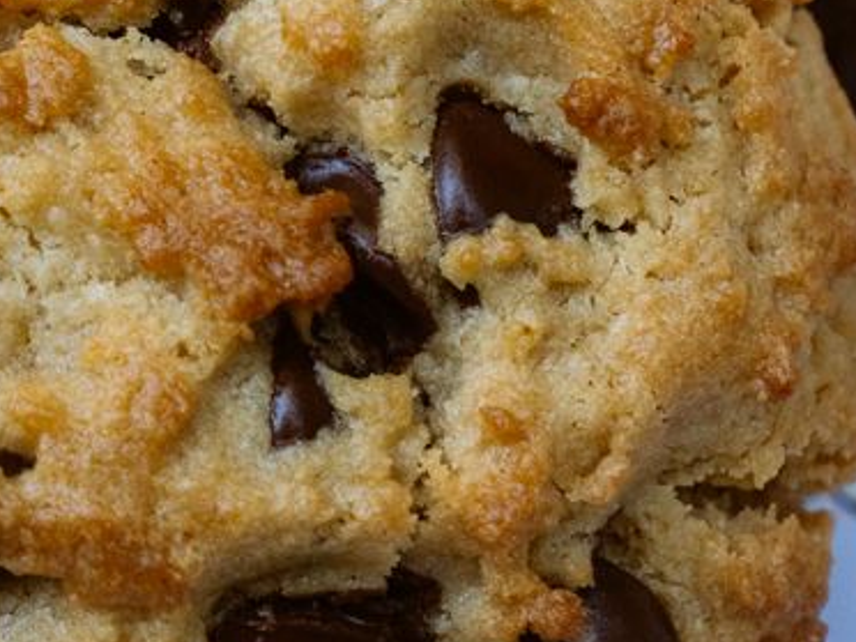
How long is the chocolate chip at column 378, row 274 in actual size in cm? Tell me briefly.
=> around 1.2 cm
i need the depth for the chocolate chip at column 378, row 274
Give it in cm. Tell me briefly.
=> Depth: 28.2 cm.
